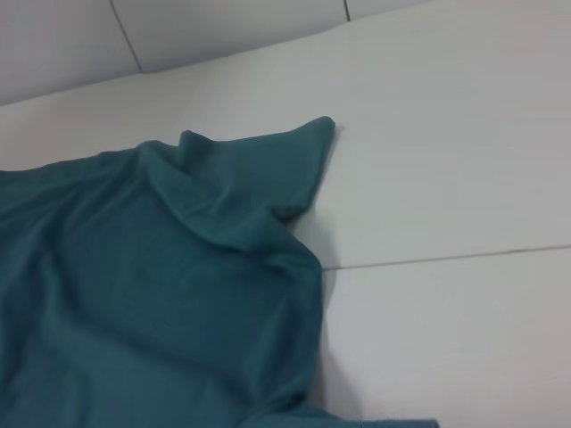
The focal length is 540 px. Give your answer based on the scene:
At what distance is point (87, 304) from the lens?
44.5cm

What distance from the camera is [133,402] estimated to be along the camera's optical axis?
1.129 feet

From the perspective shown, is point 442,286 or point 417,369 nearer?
point 417,369

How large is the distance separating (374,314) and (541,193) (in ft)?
0.522

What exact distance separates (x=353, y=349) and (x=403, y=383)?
0.039 m

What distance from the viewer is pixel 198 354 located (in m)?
0.363

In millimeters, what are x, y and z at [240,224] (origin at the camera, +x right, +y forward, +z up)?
(-40, 433, -6)

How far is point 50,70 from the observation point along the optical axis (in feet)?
3.362

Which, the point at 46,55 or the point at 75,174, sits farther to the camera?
the point at 46,55

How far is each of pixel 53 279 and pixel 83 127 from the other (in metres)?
0.411

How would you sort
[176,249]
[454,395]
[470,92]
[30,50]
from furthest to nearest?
[30,50], [470,92], [176,249], [454,395]

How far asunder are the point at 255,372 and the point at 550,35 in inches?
20.33

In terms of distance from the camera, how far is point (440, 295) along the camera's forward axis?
0.346 meters

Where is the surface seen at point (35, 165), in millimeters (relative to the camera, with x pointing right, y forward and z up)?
(-356, 761, 71)

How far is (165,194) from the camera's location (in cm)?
54.2

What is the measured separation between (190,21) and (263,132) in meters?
0.393

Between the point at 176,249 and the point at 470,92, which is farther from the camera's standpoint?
the point at 470,92

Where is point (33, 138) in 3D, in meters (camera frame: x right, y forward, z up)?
(-0.404, 0.859, 0.122)

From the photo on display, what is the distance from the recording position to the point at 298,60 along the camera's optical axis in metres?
0.806

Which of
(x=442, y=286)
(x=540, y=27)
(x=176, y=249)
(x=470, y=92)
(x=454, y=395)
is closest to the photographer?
(x=454, y=395)

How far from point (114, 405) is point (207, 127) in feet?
1.369

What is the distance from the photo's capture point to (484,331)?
12.36 inches

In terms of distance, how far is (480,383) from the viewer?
0.945 ft
